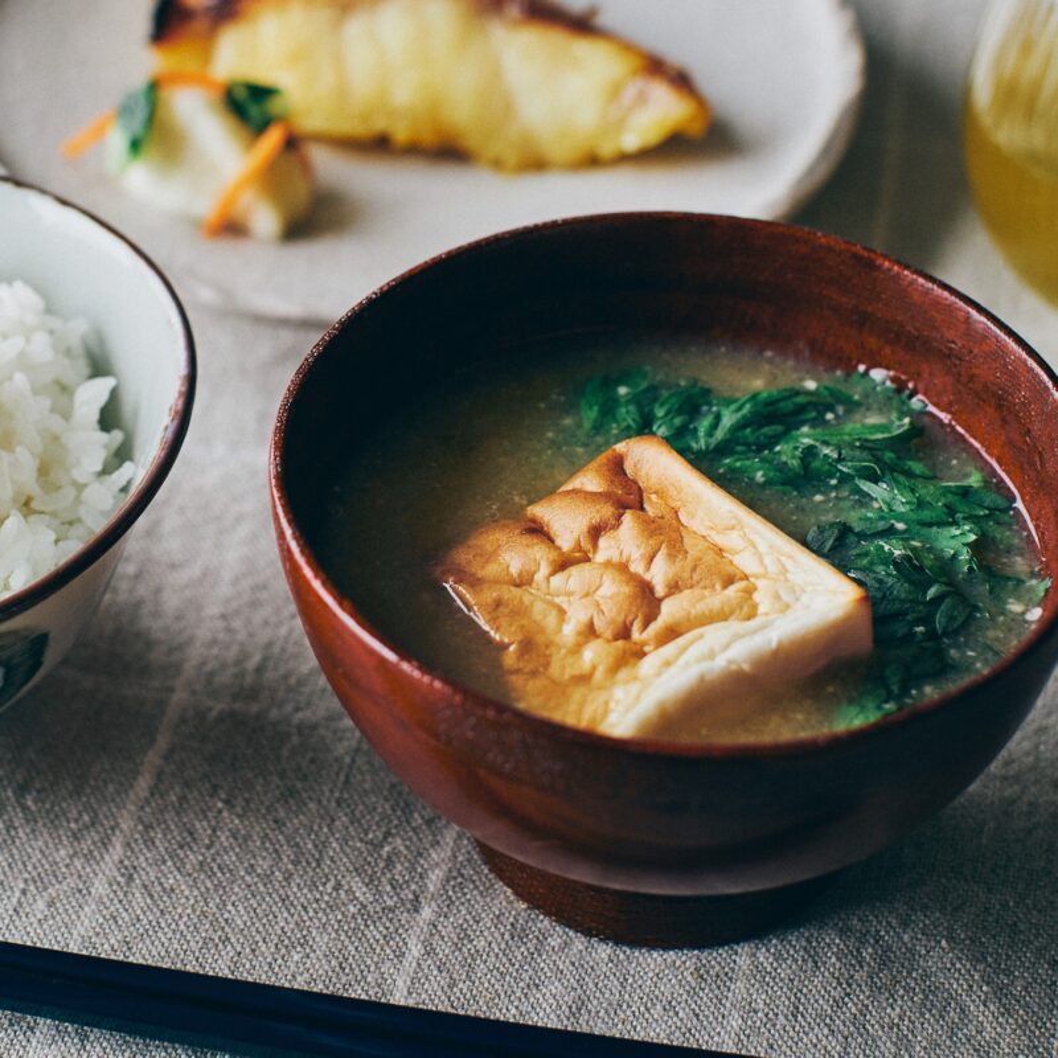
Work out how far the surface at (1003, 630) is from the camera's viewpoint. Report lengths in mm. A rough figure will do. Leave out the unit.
341
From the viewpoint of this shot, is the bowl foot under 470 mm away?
Yep.
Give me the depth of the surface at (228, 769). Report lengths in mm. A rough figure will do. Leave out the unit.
384
